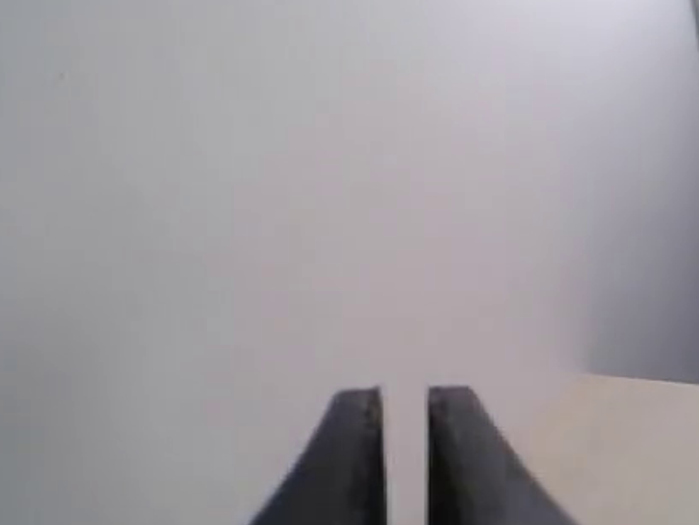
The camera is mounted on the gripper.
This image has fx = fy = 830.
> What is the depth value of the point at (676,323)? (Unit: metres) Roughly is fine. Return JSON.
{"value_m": 1.31}
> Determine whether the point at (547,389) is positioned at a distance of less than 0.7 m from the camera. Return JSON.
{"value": false}
